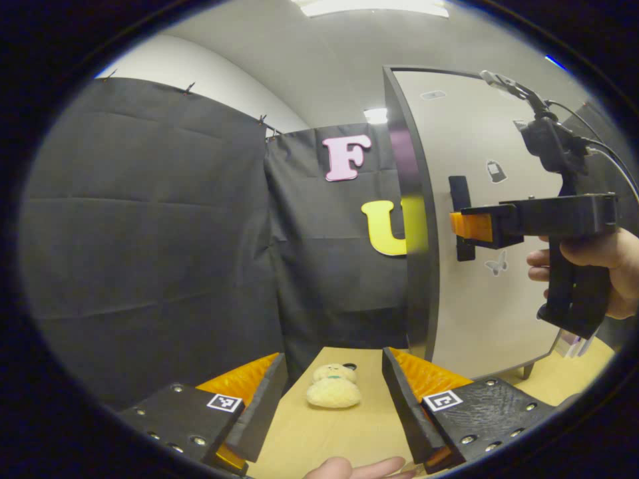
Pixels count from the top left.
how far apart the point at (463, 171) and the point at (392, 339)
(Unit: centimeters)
101.0 cm.

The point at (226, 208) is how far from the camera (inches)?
37.9 in.

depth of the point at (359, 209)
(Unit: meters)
1.146 m.

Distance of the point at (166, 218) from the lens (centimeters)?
67.4 cm.

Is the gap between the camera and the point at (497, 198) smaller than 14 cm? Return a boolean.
False

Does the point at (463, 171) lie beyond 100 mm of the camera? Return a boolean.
True

